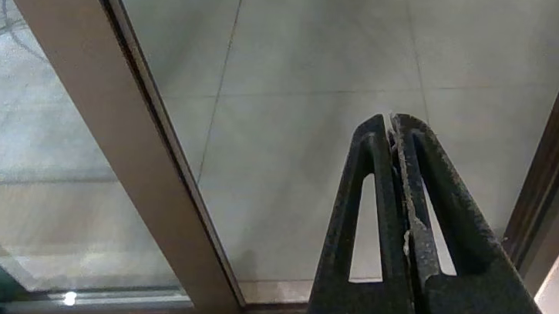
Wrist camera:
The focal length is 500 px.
[request] When you look at this photo, can you tell me which of the two, the surface at (x=170, y=308) or the surface at (x=139, y=191), is positioned farther away from the camera that took it?
[reply] The surface at (x=170, y=308)
[request] In the actual world, the surface at (x=61, y=46) is how far from the surface at (x=106, y=0)? In centimeters, please.
[reply] Approx. 7.6 centimeters
[request] Distance from camera: which is greater, the surface at (x=61, y=46) or the surface at (x=188, y=222)?
[reply] The surface at (x=188, y=222)
[request] distance from camera to the surface at (x=72, y=146)? In centimeters, please.
[reply] Approx. 67.2 centimeters
[request] is the camera less than 30 centimeters away from the surface at (x=103, y=5)
(yes/no)
[reply] No
[request] For the log: distance between the surface at (x=188, y=222) and the surface at (x=103, y=5)? In centimeters, please.
[reply] Approx. 35.0 centimeters
[request] Checking: how far is the surface at (x=106, y=0) from my camera right now? In centimeters, please.
[reply] Approx. 48.3 centimeters
